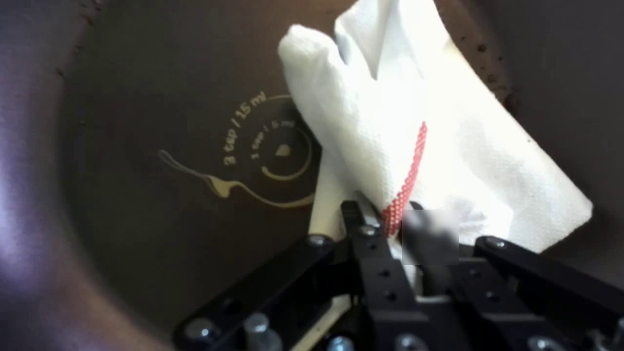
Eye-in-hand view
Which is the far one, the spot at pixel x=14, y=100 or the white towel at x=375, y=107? spot at pixel x=14, y=100
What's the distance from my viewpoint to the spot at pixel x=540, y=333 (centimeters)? 7.5
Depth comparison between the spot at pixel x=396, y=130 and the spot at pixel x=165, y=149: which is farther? spot at pixel x=165, y=149
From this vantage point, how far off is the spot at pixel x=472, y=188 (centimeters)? 16.8
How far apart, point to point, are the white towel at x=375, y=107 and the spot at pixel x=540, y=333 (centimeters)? 9.8
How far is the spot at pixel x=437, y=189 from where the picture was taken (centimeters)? 16.3
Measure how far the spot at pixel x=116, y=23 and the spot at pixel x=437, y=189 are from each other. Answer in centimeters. 17.7
